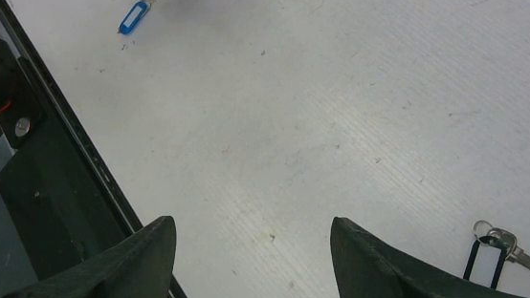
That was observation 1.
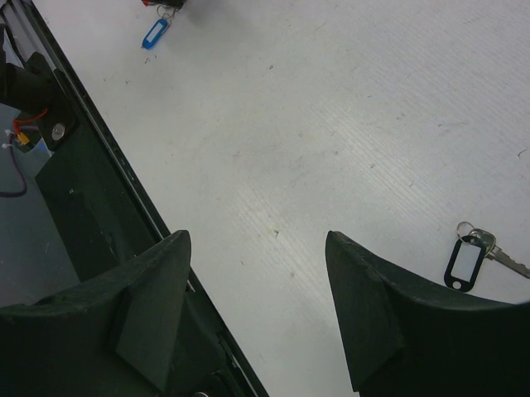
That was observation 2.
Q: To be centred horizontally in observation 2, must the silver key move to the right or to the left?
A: Left
